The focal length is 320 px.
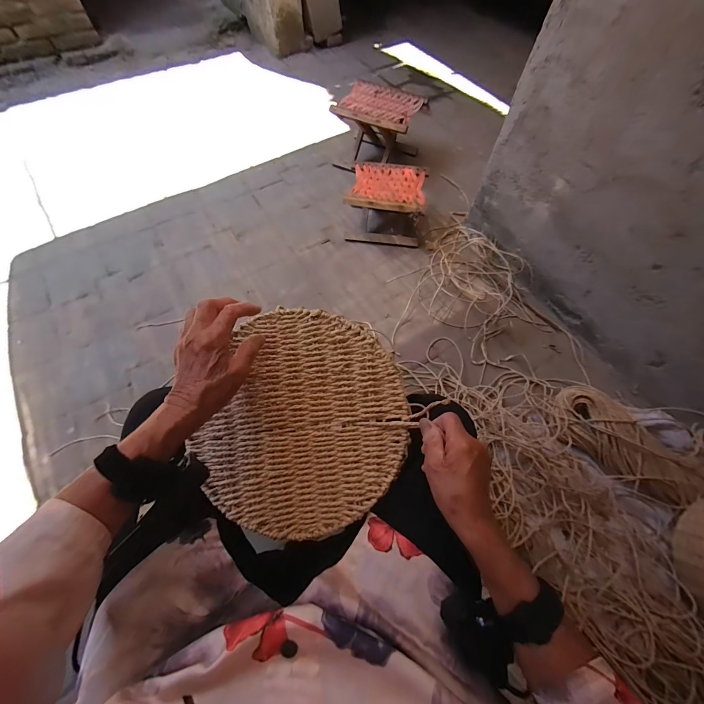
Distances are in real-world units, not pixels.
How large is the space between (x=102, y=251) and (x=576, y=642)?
5.182 ft

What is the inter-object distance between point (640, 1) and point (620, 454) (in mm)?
987

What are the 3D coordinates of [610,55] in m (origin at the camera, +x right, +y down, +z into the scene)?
(0.553, -0.633, 0.677)

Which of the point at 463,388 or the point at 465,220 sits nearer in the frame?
the point at 463,388

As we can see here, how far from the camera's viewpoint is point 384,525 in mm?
385

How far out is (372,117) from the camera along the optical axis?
124.4cm

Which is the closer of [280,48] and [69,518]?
[69,518]

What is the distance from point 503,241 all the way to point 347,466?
107.6 centimetres

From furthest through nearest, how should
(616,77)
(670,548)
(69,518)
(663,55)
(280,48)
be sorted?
(280,48) → (670,548) → (616,77) → (663,55) → (69,518)

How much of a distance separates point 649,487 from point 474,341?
57.2cm

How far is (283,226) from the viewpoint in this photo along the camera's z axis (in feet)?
4.233

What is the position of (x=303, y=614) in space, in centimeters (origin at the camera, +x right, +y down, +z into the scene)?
(-3.9, 20.7, 25.0)

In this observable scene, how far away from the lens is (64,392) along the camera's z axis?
94.6cm

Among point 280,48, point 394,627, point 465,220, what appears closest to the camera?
point 394,627

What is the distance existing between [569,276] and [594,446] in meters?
0.518

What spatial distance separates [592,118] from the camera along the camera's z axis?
29.93 inches

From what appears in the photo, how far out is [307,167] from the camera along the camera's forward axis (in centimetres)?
145.9

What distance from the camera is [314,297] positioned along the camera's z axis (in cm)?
112.4

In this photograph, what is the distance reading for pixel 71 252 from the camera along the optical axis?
1162 mm

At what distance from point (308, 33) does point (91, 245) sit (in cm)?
189.1

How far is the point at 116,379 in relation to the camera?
0.988 meters

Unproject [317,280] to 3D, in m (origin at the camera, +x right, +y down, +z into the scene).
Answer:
(-0.125, -0.260, 1.160)

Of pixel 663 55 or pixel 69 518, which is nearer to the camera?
pixel 69 518
